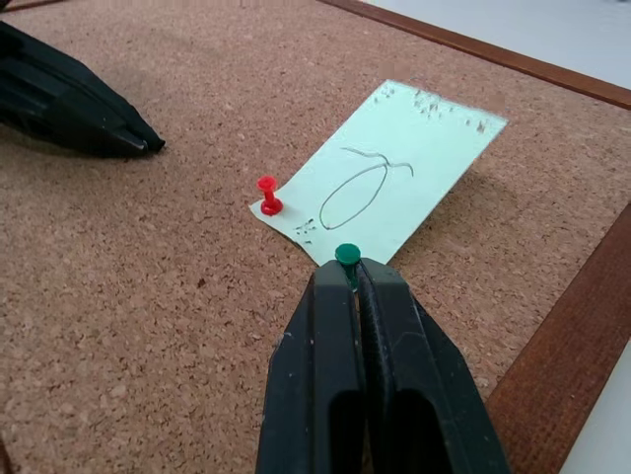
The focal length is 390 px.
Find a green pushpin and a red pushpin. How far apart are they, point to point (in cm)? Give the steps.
Green pushpin: at (347, 255), depth ≈ 10.4 cm
Red pushpin: at (271, 207), depth ≈ 13.3 cm
Offset in the image plane ≈ 2.7 cm
Depth offset = 13.3 - 10.4 = 2.9 cm
Distance = √(offset in the image plane² + depth offset²) = √(2.7² + 2.9²) = 4.0 cm
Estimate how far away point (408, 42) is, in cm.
23.4
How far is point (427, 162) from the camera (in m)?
0.12
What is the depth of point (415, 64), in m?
0.21
